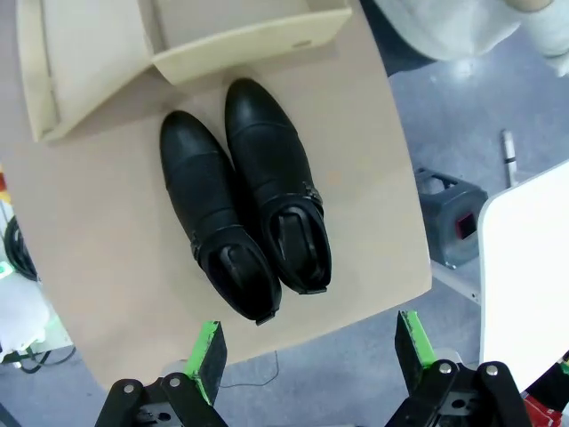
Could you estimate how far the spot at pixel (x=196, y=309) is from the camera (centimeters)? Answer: Close to 44.0 centimeters.
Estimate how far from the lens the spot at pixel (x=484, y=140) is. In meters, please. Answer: Its depth is about 1.387 meters.
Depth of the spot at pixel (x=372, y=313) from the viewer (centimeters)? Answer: Depth: 48.0 centimeters.
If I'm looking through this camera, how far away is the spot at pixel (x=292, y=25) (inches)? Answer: Maybe 11.1 inches.
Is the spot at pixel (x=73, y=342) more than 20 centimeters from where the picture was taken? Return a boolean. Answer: True
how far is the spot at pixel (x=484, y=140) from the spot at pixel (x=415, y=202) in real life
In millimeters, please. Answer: My estimate is 1301 millimeters.
